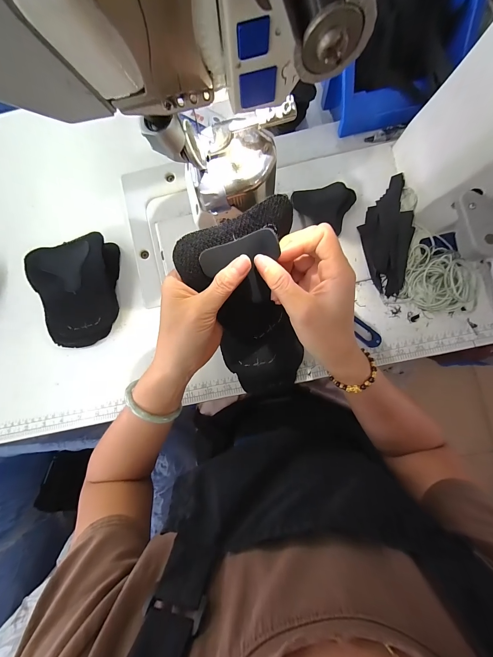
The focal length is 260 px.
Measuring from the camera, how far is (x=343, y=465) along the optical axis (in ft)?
0.843

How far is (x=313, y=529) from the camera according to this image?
191 millimetres

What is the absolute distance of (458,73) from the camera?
0.830 feet

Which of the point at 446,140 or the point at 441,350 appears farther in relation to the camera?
the point at 441,350

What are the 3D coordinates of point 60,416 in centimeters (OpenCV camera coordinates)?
(-25.6, 12.1, 35.9)

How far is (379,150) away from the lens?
1.189ft

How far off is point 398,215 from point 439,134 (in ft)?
0.288

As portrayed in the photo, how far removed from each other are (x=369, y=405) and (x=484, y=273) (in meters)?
0.251

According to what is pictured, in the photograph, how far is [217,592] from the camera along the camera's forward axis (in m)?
0.166

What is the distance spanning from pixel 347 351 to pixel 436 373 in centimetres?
115.8

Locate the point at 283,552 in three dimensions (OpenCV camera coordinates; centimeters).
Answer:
(2.5, 15.4, 18.0)

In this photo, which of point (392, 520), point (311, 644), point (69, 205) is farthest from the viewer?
point (69, 205)

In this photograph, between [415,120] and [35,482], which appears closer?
[415,120]

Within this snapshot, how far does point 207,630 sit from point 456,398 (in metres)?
1.254

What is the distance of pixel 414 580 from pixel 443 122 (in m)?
0.403

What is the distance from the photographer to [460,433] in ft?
3.447

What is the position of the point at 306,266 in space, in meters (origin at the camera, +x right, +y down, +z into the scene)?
(0.053, -0.055, 0.231)

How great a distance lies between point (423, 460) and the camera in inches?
11.43

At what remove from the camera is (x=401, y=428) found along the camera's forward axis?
293 millimetres

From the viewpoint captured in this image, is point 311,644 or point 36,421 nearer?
point 311,644

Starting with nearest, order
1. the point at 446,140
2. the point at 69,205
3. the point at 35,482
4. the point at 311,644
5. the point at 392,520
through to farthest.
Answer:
the point at 311,644
the point at 392,520
the point at 446,140
the point at 69,205
the point at 35,482

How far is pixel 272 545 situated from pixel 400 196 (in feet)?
1.384

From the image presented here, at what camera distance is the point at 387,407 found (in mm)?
279
